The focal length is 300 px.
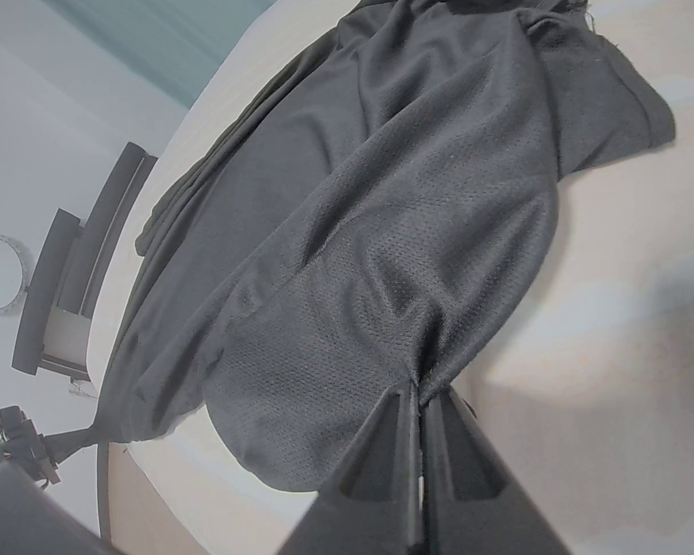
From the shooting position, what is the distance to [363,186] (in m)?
0.125

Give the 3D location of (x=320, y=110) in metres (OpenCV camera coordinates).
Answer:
(-0.025, -0.125, 0.207)

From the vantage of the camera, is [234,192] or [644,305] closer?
[644,305]

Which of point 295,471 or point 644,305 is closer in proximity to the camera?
point 644,305

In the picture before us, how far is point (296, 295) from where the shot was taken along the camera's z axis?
5.22 inches

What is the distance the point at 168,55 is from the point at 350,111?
7.682 feet

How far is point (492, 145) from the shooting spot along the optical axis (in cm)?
8.9

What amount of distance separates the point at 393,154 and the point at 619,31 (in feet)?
0.441

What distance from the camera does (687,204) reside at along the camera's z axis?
5.3 cm

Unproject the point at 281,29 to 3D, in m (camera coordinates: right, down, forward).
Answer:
(-0.164, -0.506, 0.500)

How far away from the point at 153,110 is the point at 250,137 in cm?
240.2

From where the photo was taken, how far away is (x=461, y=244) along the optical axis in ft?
0.301

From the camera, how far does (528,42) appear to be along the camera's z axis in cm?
8.8

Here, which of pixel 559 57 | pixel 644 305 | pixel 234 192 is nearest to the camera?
pixel 644 305

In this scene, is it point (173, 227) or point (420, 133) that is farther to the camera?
point (173, 227)

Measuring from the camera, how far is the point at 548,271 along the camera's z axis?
0.269ft

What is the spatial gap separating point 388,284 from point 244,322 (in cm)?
8.2

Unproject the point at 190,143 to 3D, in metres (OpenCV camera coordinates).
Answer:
(-0.316, -0.246, 0.528)

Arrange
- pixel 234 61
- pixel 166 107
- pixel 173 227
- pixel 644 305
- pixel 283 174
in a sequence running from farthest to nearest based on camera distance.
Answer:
pixel 166 107
pixel 234 61
pixel 173 227
pixel 283 174
pixel 644 305

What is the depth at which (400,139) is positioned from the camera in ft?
0.382

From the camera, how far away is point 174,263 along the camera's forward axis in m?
0.288

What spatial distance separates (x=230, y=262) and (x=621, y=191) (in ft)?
0.737

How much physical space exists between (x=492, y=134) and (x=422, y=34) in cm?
14.2
